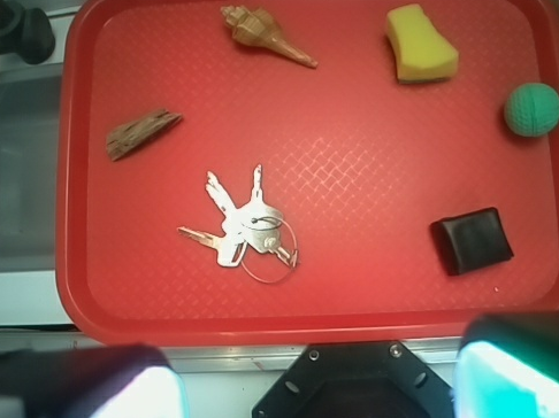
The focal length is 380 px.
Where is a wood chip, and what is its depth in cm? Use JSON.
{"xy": [142, 133], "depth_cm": 28.9}
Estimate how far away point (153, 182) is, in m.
0.30
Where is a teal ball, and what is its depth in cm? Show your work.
Pixel: (534, 108)
Edges: (533, 83), (533, 137)
Apparent size = 137 - 83 = 54 px
Real size ≈ 4.0 cm
Depth = focal length * real size / apparent size = 380 * 4.0 / 54 = 28.1 cm
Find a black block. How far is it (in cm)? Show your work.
Pixel: (472, 240)
Edges: (438, 251), (503, 231)
Apparent size = sqrt((503 - 438)^2 + (251 - 231)^2) = 68 px
Real size ≈ 4.8 cm
Depth = focal length * real size / apparent size = 380 * 4.8 / 68 = 26.8 cm
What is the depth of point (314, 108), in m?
0.30
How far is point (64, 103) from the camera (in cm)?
29.2
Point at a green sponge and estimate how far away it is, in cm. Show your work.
Pixel: (421, 45)
Edges: (413, 3), (431, 80)
Apparent size = sqrt((431 - 413)^2 + (80 - 3)^2) = 79 px
Real size ≈ 5.9 cm
Depth = focal length * real size / apparent size = 380 * 5.9 / 79 = 28.4 cm
